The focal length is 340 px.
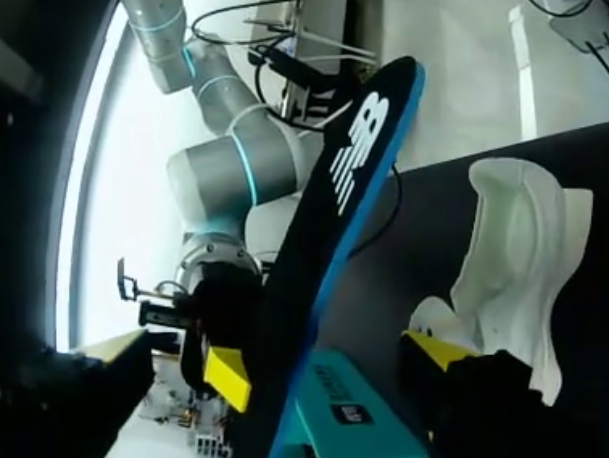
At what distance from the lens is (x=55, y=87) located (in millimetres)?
2416

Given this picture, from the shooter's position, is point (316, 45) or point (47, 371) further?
point (316, 45)

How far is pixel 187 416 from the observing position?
320.5 cm

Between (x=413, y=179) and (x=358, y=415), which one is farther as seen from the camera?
(x=413, y=179)

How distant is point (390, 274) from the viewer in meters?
0.60

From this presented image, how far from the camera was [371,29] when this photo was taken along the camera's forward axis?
9.431 feet

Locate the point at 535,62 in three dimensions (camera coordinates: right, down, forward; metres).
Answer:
(0.967, -0.658, 1.024)

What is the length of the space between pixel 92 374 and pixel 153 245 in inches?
129.37

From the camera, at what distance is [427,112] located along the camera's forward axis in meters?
1.89

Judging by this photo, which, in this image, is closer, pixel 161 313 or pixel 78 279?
pixel 161 313

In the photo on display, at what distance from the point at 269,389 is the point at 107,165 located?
11.251ft

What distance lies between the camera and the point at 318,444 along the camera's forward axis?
37.7 cm

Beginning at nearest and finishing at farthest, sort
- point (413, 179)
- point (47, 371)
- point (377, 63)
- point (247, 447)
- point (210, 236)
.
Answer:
point (47, 371)
point (247, 447)
point (210, 236)
point (413, 179)
point (377, 63)

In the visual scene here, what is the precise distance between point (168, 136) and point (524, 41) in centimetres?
298.9

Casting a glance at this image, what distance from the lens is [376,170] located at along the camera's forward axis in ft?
0.40

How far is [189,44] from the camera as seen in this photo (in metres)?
0.57

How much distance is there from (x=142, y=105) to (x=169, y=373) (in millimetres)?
2756

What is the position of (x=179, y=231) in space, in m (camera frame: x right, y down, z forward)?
(-1.183, 0.027, 3.082)

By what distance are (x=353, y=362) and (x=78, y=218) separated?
3.25 m

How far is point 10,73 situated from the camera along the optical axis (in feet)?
5.87

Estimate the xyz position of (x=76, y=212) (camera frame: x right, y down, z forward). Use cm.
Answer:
(-208.6, -14.3, 261.6)

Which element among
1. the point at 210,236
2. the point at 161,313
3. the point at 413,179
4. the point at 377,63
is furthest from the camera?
the point at 377,63

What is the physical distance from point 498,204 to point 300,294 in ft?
0.72
